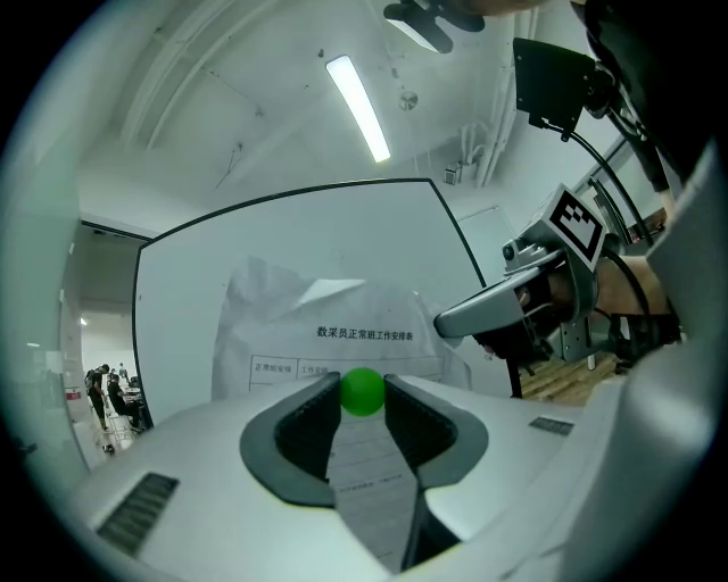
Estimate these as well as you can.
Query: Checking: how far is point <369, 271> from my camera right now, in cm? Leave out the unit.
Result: 44.8
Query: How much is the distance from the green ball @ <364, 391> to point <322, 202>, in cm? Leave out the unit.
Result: 52.7
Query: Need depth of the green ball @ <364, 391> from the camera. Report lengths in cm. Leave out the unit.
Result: 10.0
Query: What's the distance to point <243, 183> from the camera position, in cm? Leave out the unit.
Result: 199.9
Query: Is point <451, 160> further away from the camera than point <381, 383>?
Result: yes
